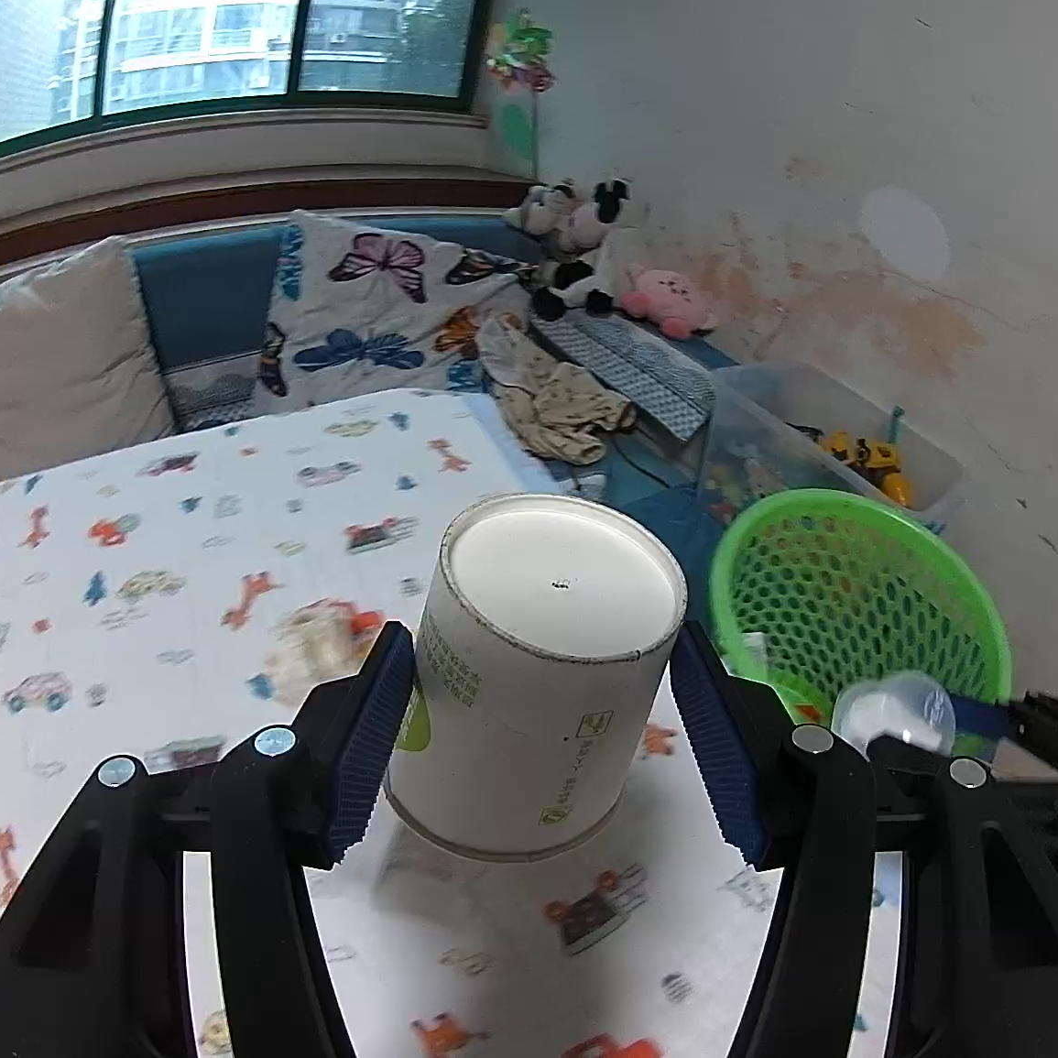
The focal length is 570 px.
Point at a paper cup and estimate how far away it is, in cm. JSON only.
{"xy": [551, 617], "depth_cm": 10.3}
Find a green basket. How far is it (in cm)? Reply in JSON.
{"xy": [847, 588], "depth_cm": 48.1}
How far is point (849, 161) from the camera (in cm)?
81.3
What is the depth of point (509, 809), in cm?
11.1
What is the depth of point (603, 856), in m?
0.233
